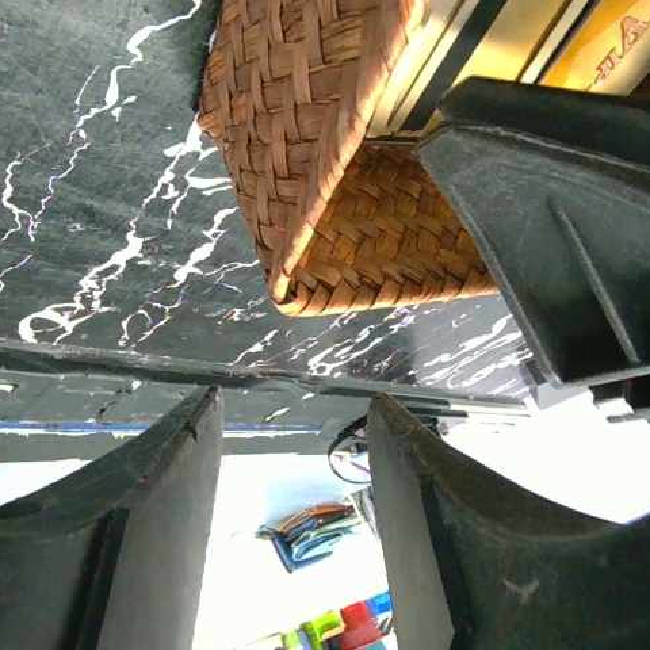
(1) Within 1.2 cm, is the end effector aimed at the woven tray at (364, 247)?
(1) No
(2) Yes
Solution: (1) No
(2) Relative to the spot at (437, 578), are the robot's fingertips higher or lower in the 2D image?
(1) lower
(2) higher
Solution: (2) higher
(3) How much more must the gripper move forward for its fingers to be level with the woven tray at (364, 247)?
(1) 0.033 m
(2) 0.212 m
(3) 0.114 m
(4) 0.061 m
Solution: (4) 0.061 m
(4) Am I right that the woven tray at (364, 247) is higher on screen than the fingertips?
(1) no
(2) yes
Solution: (2) yes
